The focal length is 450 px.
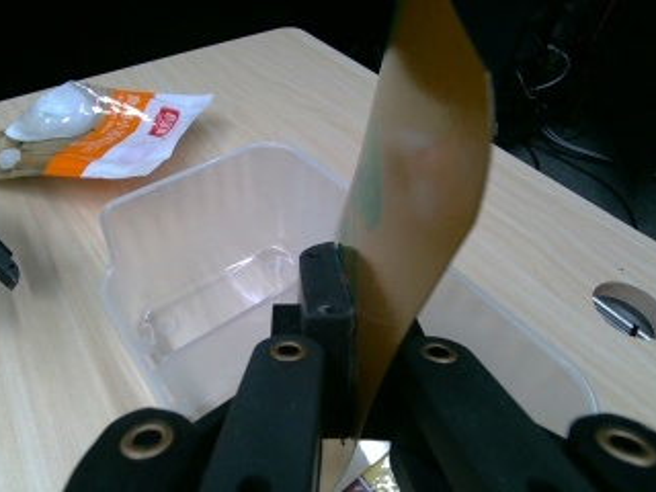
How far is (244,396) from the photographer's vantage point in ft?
0.195

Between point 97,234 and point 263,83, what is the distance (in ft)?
0.928

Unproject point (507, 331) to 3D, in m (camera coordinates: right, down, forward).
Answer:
(0.081, 0.039, 0.209)

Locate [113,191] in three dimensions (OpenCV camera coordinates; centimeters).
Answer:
(-19.1, -4.8, 38.2)

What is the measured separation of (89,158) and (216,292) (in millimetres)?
164

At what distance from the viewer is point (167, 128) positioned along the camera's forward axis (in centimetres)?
41.1

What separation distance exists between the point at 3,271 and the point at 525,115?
5.377ft

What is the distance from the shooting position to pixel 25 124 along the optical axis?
392mm

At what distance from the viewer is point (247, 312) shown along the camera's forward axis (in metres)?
0.230

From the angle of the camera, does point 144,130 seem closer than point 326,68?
Yes

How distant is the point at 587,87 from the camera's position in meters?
1.569

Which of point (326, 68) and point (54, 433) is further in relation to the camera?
point (326, 68)

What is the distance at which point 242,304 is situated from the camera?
0.309 m

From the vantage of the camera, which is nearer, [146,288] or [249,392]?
[249,392]

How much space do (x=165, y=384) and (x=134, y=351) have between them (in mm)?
27

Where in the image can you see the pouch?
[413,195]

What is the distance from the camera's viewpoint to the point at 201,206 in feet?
0.930

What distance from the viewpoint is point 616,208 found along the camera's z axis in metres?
1.449

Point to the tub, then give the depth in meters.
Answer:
(169,269), 0.294 meters
